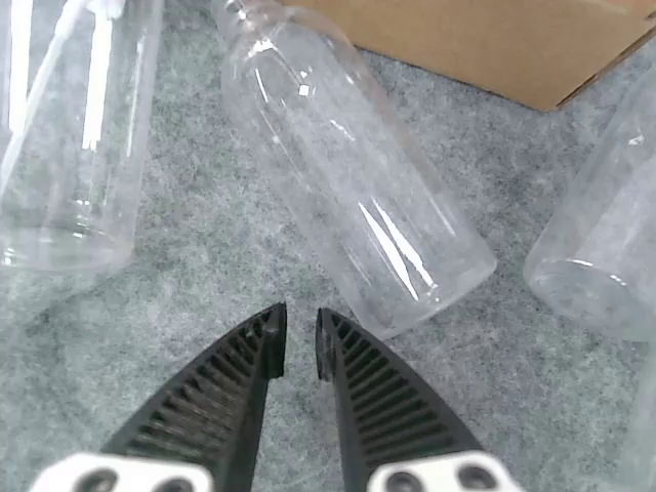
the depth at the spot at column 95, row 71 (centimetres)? 15.4
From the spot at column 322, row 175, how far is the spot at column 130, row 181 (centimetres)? 6.5
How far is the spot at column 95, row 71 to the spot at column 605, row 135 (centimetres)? 18.1
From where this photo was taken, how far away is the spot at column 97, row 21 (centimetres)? 15.8
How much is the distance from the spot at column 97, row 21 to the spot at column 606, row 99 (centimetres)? 18.4
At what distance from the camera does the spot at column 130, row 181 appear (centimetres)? 15.6
